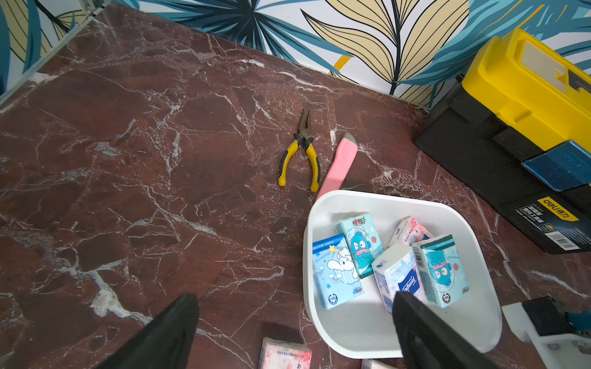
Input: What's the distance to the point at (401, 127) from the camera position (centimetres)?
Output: 45.0cm
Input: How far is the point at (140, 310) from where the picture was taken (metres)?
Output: 0.222m
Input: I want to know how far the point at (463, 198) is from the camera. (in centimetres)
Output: 40.6cm
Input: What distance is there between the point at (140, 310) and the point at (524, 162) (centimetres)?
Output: 55.4cm
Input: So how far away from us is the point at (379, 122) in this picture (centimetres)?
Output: 43.7cm
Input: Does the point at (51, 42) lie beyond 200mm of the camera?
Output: yep
